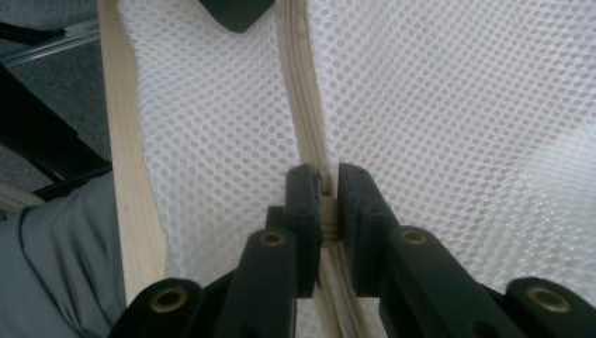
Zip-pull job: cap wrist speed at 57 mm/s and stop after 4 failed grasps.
Straight-line distance, the spot at (x=328, y=244) to the zipper at (x=298, y=90)?
Answer:
54 mm
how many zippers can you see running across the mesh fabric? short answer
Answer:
One zipper
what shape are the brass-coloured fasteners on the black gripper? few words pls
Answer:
Round, ring-like
From the camera, how far is the zipper at (x=298, y=90)?
Answer:
110 mm
Find the distance between the spot at (x=525, y=40) and the camera.
Answer:
149 mm
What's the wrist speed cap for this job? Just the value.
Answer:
57 mm/s
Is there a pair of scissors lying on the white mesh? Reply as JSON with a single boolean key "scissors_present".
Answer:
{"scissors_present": false}
